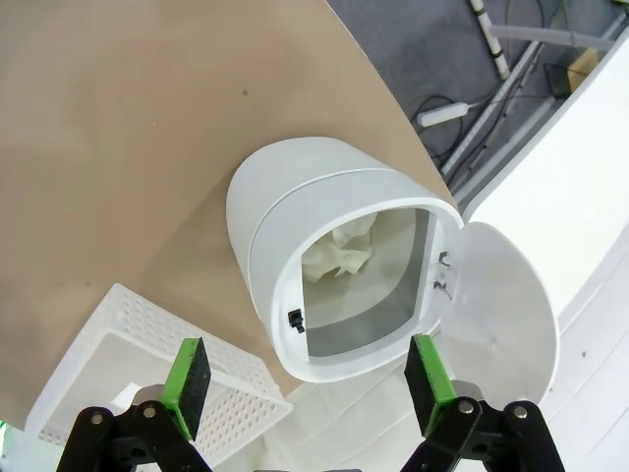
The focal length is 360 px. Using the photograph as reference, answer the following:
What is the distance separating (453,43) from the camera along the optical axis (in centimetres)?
124.1

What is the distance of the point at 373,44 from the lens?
3.749 ft

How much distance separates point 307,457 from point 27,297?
5.149ft

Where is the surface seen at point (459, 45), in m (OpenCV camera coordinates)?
(0.609, -0.843, 1.254)

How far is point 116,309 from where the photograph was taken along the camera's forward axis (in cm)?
24.7

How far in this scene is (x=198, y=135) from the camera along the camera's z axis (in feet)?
0.818

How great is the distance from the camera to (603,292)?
102.4cm

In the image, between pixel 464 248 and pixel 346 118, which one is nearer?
pixel 464 248

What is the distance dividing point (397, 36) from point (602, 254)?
1.017 metres

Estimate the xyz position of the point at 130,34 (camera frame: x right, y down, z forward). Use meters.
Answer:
(-0.127, -0.145, 0.192)

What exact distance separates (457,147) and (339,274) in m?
1.432

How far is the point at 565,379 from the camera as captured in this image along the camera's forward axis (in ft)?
3.182

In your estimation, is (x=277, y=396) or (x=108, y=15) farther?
(x=277, y=396)

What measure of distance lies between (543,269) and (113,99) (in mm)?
721

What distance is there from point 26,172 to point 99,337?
0.139 meters

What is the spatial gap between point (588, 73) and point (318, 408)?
7.405 feet

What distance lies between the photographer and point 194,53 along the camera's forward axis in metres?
0.217

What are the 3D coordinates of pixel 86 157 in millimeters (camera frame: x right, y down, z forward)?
(-169, -65, 222)

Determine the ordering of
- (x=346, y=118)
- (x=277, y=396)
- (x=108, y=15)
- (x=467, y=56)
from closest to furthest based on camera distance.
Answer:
(x=108, y=15) < (x=346, y=118) < (x=277, y=396) < (x=467, y=56)

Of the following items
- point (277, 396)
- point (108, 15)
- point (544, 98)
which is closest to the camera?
point (108, 15)

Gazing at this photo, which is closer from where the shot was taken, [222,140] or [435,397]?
[435,397]

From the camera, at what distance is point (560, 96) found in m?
1.583

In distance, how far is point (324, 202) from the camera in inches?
7.13
